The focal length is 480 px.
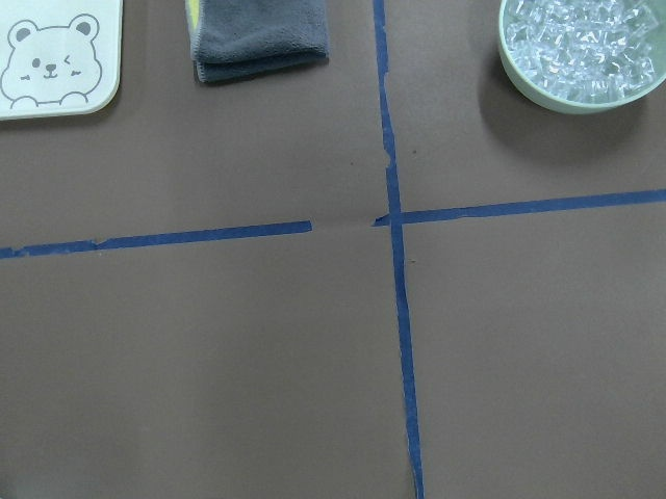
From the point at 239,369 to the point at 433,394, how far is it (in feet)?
0.529

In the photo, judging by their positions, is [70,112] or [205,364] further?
[70,112]

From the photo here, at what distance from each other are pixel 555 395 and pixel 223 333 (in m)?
0.275

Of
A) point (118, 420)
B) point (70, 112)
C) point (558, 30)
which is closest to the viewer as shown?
point (558, 30)

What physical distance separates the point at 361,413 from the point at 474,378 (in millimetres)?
95

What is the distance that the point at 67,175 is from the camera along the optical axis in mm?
441

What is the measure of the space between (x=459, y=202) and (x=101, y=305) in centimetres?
32.3

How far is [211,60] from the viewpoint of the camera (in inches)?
16.60

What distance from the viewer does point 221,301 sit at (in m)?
0.414

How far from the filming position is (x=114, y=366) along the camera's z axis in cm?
41.5

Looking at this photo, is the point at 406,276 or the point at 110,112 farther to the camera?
the point at 110,112

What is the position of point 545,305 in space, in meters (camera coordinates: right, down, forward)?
(0.171, 0.046, 0.390)

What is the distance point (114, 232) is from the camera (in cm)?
43.1

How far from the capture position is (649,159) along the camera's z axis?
15.60 inches

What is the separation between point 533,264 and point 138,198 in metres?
0.346

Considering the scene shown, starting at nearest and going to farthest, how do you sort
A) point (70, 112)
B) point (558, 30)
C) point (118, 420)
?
point (558, 30)
point (118, 420)
point (70, 112)

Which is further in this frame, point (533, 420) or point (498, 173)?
point (498, 173)

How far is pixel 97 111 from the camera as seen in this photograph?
0.447 meters

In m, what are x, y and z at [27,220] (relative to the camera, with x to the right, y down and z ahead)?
(-0.281, -0.025, 0.439)

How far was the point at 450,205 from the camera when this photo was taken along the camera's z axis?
1.334 ft

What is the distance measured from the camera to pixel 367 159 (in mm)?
418

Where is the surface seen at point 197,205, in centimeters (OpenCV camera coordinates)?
(-12.2, -3.8, 42.7)

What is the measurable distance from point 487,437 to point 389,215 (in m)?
0.195
